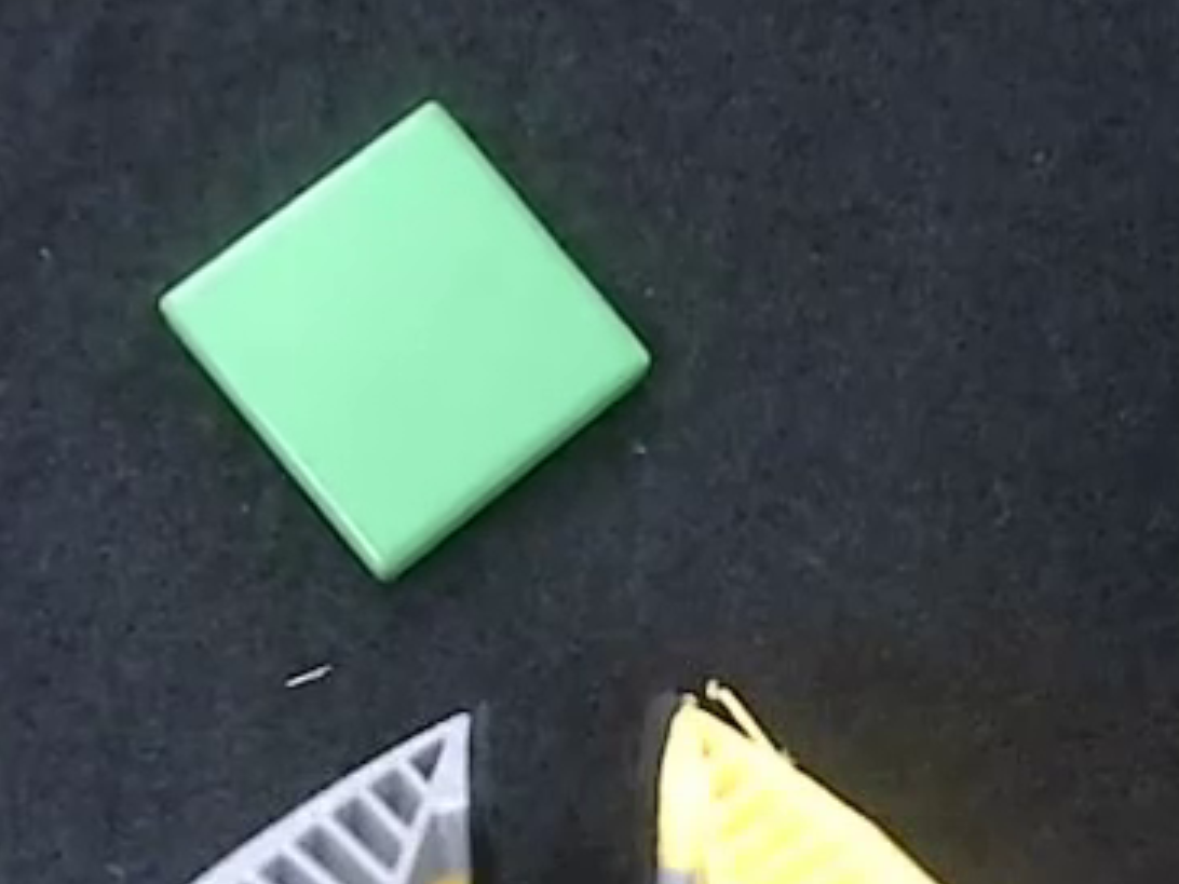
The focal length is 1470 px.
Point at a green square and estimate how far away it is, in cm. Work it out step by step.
Pixel: (406, 331)
Opposite edges: (295, 197), (520, 477)
Apparent span = sqrt((520 - 295)**2 + (477 - 197)**2) = 359 px
Actual span ~ 3.4 cm
Distance from the camera = focal length * actual span / apparent span = 1470 * 3.4 / 359 = 13.9 cm
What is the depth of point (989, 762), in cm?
14.8
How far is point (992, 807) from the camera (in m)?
0.147
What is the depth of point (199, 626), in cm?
14.2
